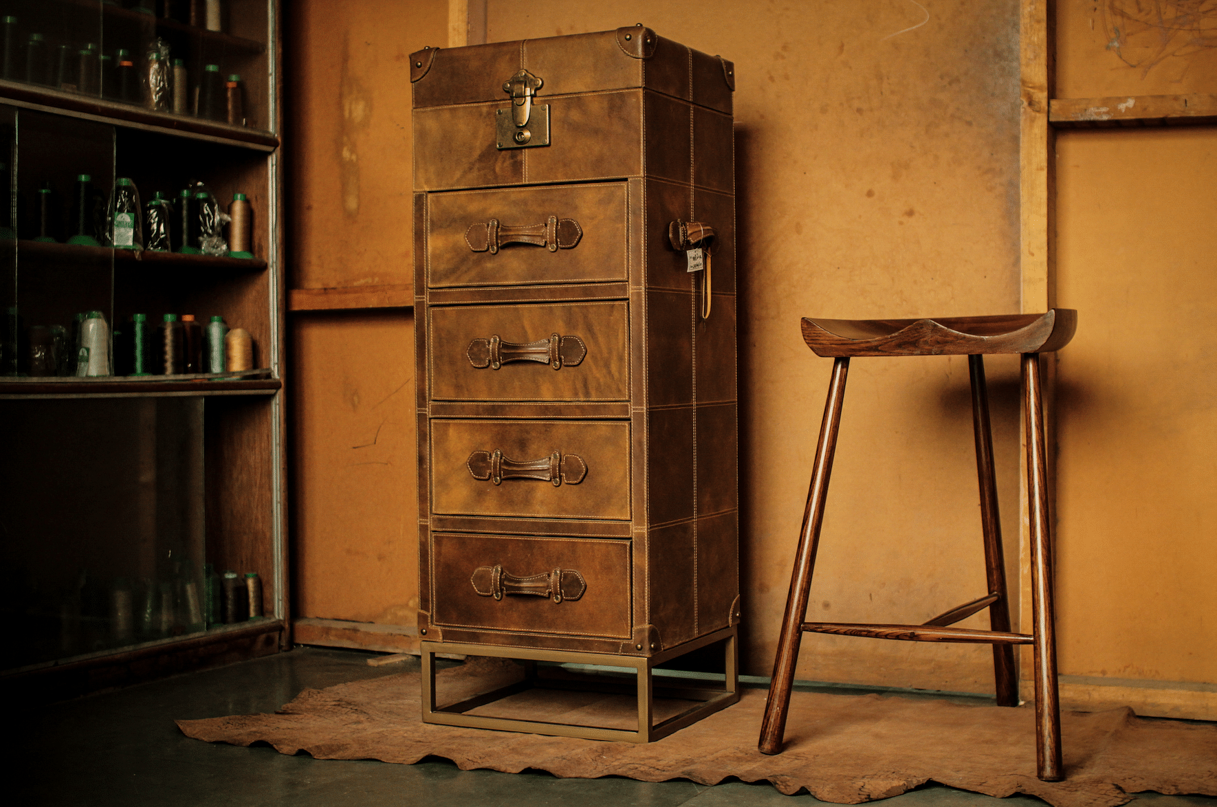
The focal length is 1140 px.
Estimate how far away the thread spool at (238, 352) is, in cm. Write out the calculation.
Endpoints: (238, 328), (239, 371)
Actual span ≈ 13.0 cm
Span in the image = √((239 − 238)² + (371 − 328)²) = 43 px
Distance from the camera = focal length × actual span ÷ span in the image = 1140 × 13.0 ÷ 43 = 344.7 cm
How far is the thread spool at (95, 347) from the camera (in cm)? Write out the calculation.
Endpoints: (93, 310), (93, 377)
Actual span ≈ 17.7 cm
Span in the image = 377 − 310 = 67 px
Distance from the camera = focal length × actual span ÷ span in the image = 1140 × 17.7 ÷ 67 = 301.2 cm
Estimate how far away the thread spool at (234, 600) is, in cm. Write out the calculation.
Endpoints: (232, 571), (235, 623)
Actual span ≈ 15.6 cm
Span in the image = √((235 − 232)² + (623 − 571)²) = 52 px
Distance from the camera = focal length × actual span ÷ span in the image = 1140 × 15.6 ÷ 52 = 342.0 cm
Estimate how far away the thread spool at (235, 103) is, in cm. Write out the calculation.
Endpoints: (232, 74), (235, 125)
Actual span ≈ 15.2 cm
Span in the image = √((235 − 232)² + (125 − 74)²) = 51 px
Distance from the camera = focal length × actual span ÷ span in the image = 1140 × 15.2 ÷ 51 = 339.8 cm
